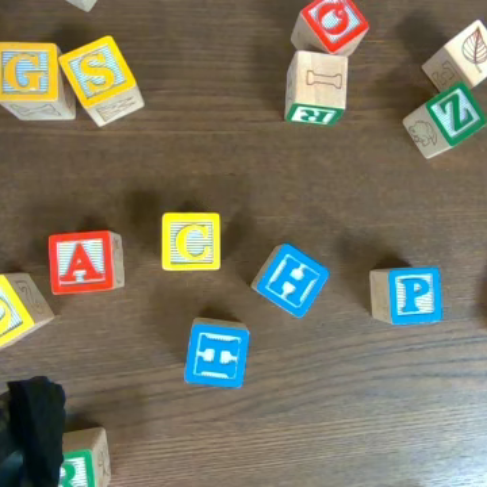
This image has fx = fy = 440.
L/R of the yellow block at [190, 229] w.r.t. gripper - Left
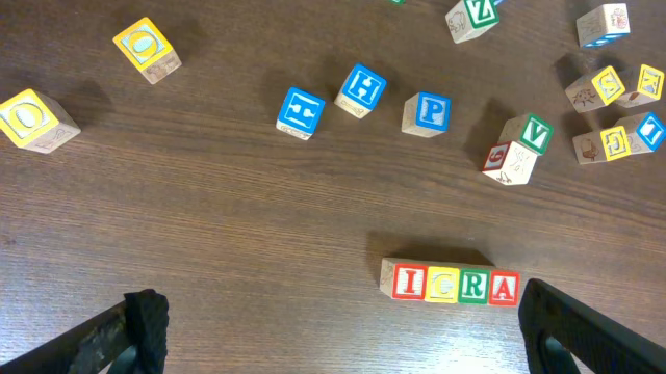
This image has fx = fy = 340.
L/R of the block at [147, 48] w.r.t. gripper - Left
